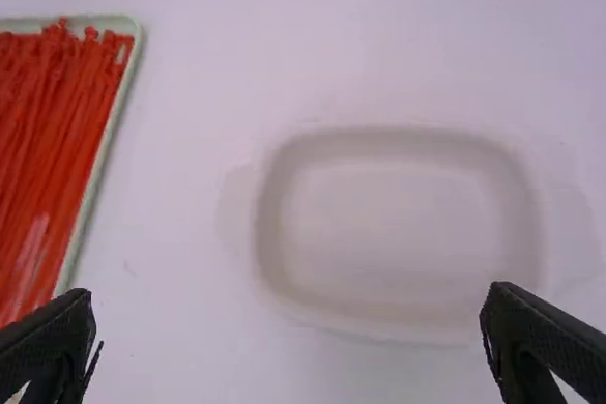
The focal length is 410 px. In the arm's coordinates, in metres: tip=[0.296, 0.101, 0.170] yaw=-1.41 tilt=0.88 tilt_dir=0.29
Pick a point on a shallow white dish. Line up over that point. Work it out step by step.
Shallow white dish: pixel (386, 230)
Where the gripper would land: (335, 327)
Error right in the picture ~ 0.039 m
Error up in the picture ~ 0.068 m
Picture right, in the arm's axes = (cos(yaw), sin(yaw)) = (cos(-1.41), sin(-1.41)) = (0.160, -0.987)
Picture up, in the arm's axes = (-sin(yaw), cos(yaw)) = (0.987, 0.160)
Move = error right * picture right + error up * picture up = 0.039 * (0.160, -0.987) + 0.068 * (0.987, 0.160) = (0.073, -0.028) m
Target = tip + move = (0.296, 0.101) + (0.073, -0.028) = (0.369, 0.073) m
Length of the move = sqrt(0.073**2 + (-0.028)**2) = 0.078 m
Lined up before moving (within 0.02 m)? 0.078 >= 0.02, so no
